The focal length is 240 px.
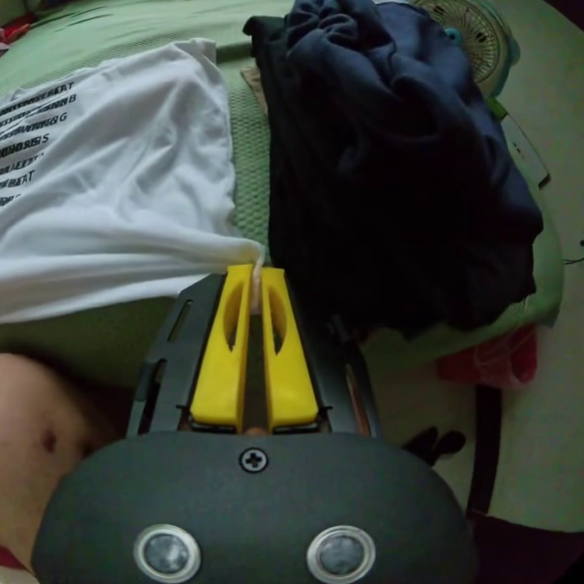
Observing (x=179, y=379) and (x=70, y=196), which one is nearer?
(x=179, y=379)

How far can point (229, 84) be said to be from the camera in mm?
228

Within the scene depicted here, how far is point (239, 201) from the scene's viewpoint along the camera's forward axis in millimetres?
193

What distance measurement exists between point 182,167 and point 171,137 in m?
0.041

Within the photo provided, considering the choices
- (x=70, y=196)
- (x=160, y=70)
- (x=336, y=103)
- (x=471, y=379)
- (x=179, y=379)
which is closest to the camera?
(x=179, y=379)

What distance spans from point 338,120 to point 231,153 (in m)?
0.134

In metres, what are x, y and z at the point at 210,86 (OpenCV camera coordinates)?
(-0.083, -0.223, 0.195)

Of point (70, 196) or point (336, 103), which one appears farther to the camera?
point (70, 196)

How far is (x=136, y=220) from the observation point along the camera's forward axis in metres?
0.156

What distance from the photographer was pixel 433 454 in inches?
28.71

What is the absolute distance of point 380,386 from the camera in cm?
74.6

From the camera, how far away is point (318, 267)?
0.144 metres

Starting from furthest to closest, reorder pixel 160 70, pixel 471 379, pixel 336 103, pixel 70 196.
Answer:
pixel 471 379
pixel 160 70
pixel 70 196
pixel 336 103

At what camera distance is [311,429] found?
0.209ft

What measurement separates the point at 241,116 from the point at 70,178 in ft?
0.630

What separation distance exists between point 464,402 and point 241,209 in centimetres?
112.7

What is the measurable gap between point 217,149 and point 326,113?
0.415 feet

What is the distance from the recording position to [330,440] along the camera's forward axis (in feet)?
0.168

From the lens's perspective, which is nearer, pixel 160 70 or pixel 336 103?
pixel 336 103

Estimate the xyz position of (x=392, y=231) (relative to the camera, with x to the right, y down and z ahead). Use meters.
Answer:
(0.042, -0.024, 0.094)

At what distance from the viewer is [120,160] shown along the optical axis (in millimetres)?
172

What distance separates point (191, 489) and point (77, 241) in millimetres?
200

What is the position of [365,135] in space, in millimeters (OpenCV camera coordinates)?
(29, -57, 77)
